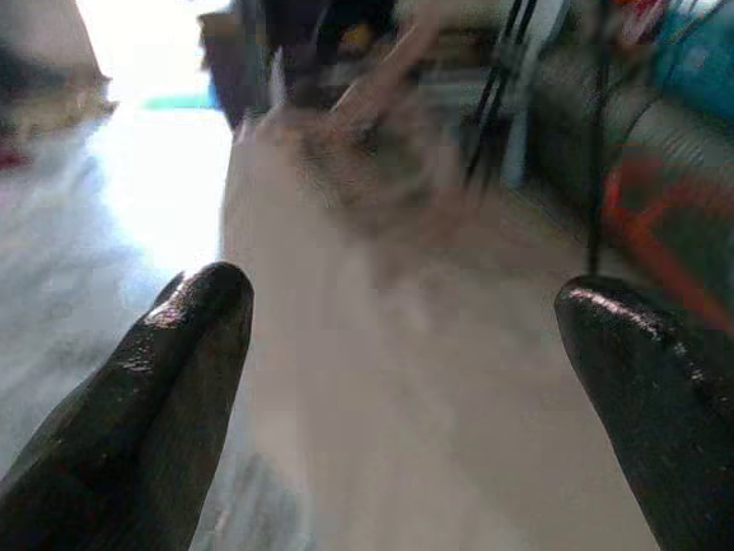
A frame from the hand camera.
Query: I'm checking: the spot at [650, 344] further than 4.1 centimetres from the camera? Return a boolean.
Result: True
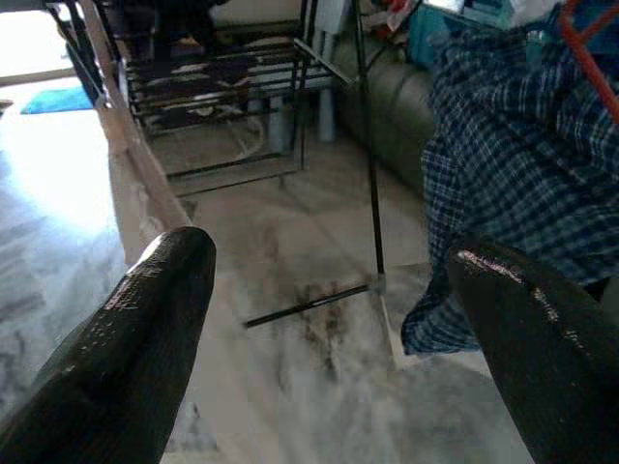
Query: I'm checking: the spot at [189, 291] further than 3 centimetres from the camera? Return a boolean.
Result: True
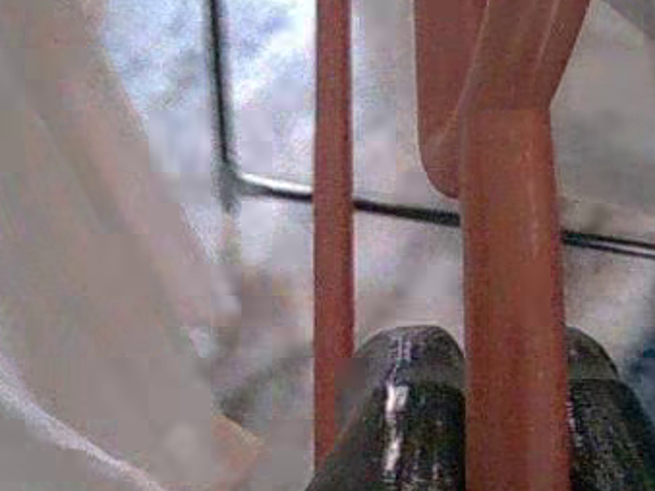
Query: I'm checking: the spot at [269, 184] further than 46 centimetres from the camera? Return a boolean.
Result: True
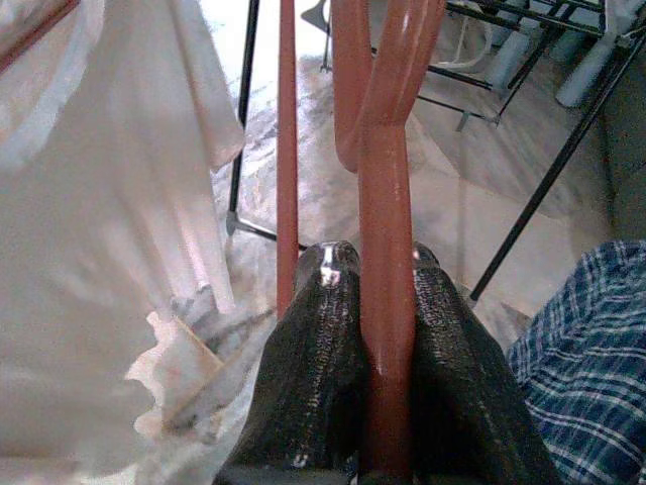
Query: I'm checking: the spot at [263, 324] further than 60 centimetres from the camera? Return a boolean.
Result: True
